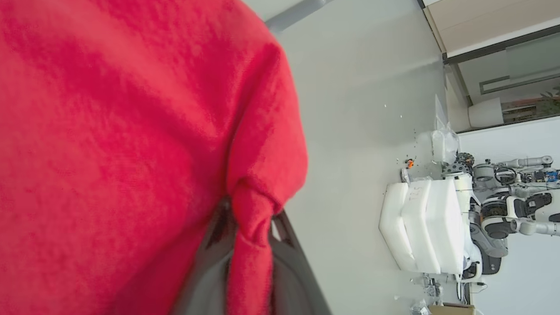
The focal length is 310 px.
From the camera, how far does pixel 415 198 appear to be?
1621mm

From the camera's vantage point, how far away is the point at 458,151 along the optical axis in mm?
3282

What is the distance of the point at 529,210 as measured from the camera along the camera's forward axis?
2.069 meters

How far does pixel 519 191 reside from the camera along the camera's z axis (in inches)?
90.80

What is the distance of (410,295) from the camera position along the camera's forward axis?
186.6cm

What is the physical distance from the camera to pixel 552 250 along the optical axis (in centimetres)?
285.0

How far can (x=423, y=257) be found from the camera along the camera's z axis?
64.67 inches

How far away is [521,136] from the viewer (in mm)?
3177

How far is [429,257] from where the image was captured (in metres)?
1.631
